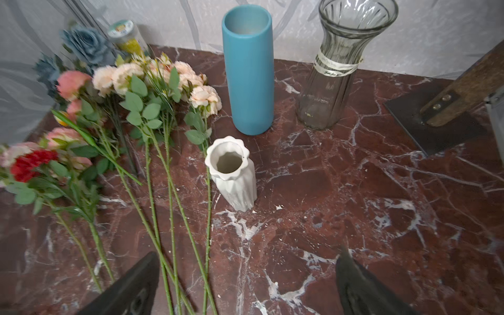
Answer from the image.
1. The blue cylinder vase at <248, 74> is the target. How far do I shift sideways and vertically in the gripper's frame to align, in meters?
You'd move 0.001 meters right and 0.075 meters up.
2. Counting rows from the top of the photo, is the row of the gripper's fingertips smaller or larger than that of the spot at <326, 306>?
The row number is smaller for the gripper's fingertips.
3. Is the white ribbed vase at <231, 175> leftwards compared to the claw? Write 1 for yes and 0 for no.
1
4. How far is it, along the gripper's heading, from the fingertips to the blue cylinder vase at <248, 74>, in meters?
0.245 meters along the approach axis.
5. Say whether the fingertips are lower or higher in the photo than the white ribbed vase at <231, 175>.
In the photo, the fingertips appear lower than the white ribbed vase at <231, 175>.
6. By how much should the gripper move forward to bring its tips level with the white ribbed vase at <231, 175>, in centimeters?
The white ribbed vase at <231, 175>: 10.5 centimeters.
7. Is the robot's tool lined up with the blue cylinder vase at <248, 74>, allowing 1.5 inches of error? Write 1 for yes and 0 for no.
0
